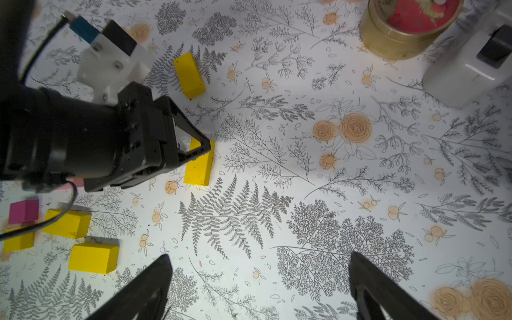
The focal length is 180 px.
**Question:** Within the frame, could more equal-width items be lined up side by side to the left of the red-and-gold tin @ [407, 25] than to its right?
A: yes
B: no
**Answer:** A

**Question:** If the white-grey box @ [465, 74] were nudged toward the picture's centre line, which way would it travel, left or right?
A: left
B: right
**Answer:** A

